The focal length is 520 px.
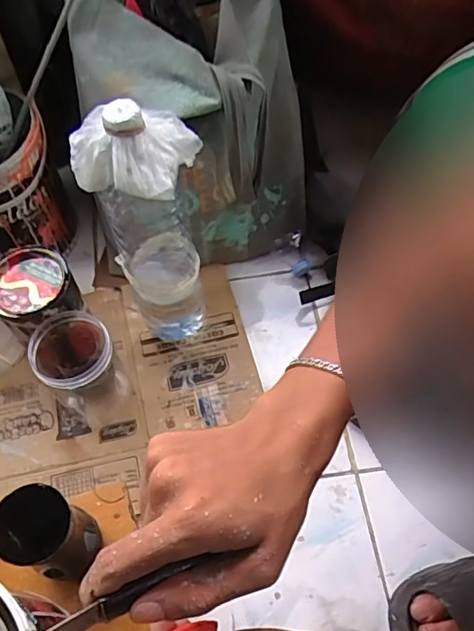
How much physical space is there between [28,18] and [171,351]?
452 mm

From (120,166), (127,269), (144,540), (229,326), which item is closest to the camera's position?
(144,540)

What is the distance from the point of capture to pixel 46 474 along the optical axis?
597 mm

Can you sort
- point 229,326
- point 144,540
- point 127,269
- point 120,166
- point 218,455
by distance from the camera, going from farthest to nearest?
point 229,326, point 127,269, point 120,166, point 218,455, point 144,540

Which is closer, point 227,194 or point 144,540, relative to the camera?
point 144,540

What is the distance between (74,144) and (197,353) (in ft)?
1.025

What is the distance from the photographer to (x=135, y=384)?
0.660 meters

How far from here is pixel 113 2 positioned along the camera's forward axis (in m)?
0.593

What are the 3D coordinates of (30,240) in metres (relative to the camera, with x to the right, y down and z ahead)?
(-0.288, -0.101, 0.729)

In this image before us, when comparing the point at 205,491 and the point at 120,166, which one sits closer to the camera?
the point at 205,491

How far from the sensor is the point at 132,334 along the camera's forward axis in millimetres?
706

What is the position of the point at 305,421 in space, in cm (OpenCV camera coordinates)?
(3.8, 5.9, 28.2)

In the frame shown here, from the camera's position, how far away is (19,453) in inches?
24.32

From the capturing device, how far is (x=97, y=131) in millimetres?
456

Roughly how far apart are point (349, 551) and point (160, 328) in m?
0.362

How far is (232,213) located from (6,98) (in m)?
0.333

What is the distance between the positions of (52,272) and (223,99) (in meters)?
0.264

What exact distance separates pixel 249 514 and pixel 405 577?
0.391m

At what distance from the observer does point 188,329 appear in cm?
69.5

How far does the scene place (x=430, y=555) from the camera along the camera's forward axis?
0.541 m

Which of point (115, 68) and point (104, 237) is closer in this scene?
point (115, 68)

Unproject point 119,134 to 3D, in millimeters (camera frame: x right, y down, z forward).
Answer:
(-97, -146, 442)

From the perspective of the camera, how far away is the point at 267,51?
0.610 m
